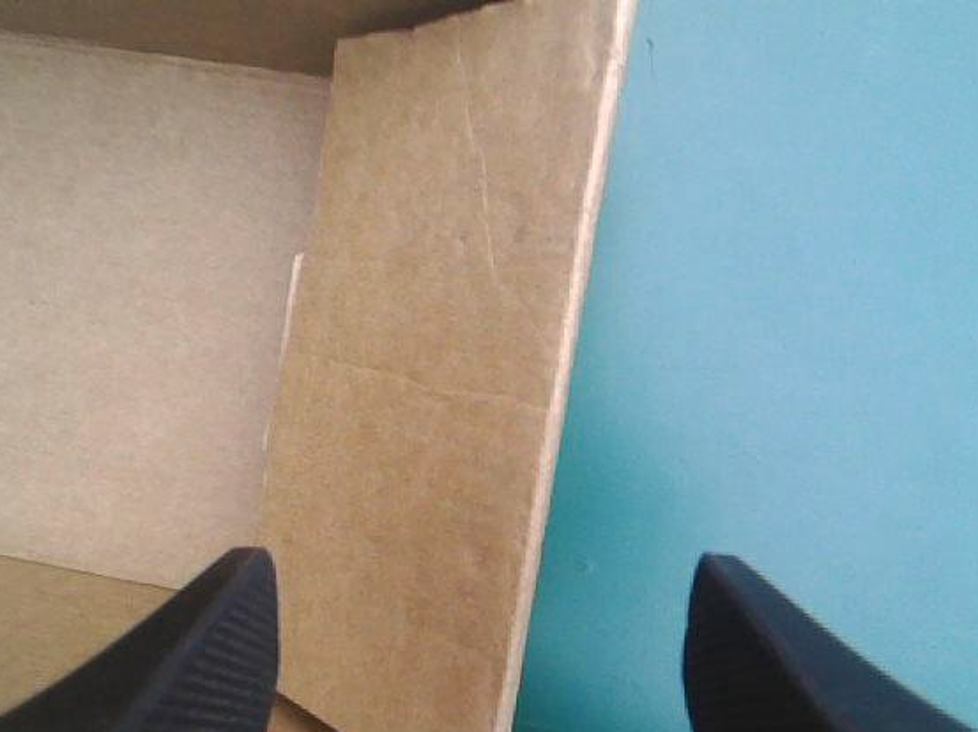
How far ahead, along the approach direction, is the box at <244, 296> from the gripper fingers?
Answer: 18.2cm
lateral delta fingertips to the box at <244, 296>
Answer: 7.8cm to the left
